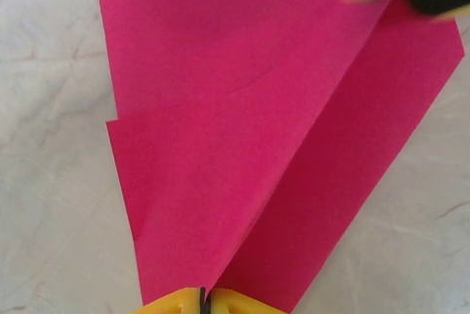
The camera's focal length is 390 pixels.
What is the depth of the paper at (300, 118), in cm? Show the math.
True size ≈ 8.1 cm
Edges: (119, 118), (420, 118)
Size in pixels = 420 - 119 = 301 px
Distance from the camera = focal length * true size / size in pixels = 390 * 8.1 / 301 = 10.5 cm
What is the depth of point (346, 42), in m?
0.10
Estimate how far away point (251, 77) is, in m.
0.10
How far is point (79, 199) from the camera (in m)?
0.11
